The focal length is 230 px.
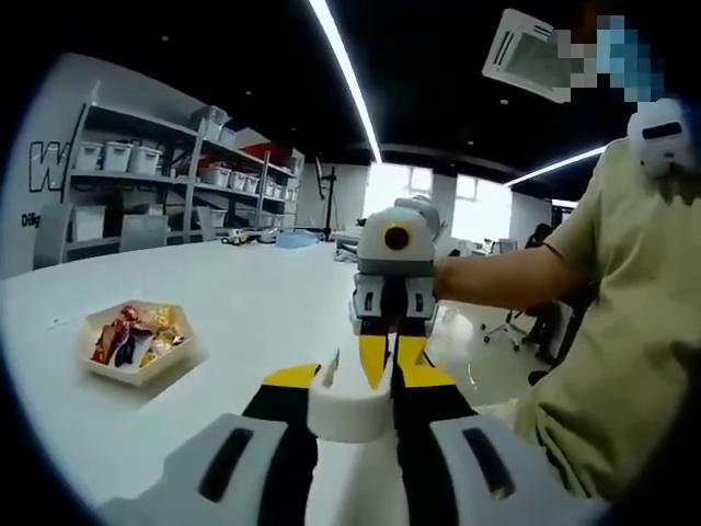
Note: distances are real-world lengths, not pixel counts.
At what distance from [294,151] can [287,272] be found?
15.736 ft

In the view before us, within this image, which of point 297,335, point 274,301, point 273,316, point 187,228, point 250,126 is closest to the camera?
point 297,335

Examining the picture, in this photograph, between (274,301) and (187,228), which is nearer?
(274,301)

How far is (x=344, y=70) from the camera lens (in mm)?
1823

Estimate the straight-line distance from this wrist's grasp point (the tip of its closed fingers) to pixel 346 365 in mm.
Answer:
197

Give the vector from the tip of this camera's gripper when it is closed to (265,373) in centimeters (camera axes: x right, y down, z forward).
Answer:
(-10.9, 8.7, 12.6)

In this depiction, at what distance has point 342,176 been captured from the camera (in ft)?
18.468

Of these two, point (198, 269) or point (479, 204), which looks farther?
point (479, 204)

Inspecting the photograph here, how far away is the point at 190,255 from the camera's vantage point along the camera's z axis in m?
0.799

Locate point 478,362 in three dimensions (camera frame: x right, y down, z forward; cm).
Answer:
(100.7, 81.1, 157.2)

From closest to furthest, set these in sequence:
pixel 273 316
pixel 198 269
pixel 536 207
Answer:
pixel 273 316 → pixel 198 269 → pixel 536 207

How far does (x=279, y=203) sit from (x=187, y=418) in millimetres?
4613

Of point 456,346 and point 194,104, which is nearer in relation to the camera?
point 456,346

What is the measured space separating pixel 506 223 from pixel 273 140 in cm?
569.8

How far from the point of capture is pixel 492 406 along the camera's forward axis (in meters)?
0.267

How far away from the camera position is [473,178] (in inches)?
192.91

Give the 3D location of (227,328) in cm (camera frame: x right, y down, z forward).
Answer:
(-21.6, 11.0, 33.8)

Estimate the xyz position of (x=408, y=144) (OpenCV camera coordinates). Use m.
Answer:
(1.110, -2.488, 4.304)

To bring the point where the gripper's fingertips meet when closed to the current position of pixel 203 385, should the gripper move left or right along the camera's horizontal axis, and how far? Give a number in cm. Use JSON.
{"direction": "left", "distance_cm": 17.1}

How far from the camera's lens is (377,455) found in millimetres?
152

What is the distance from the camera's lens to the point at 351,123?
3.653 m

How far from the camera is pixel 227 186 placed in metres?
2.650

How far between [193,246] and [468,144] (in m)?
4.585

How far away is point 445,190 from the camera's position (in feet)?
16.764

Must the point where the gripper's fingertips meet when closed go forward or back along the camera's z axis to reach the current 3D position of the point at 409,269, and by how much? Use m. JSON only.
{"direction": "forward", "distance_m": 0.096}

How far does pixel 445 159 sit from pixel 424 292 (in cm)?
525.8

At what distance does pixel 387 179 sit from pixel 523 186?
11.795 feet
